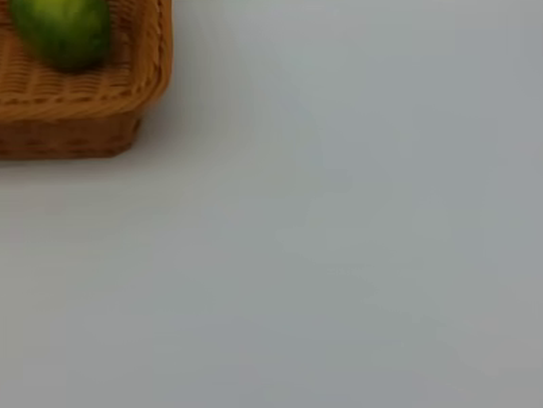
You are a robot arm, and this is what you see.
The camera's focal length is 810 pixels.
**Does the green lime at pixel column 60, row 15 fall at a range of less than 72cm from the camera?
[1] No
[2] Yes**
2

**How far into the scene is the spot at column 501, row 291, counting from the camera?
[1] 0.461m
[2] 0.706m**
1

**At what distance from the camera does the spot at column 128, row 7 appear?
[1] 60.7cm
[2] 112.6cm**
1

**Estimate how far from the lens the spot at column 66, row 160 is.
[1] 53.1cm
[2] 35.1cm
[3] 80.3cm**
1

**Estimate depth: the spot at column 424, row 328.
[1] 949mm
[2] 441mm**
2

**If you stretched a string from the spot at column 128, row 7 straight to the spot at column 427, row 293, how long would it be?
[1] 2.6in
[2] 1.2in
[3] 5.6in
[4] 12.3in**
4

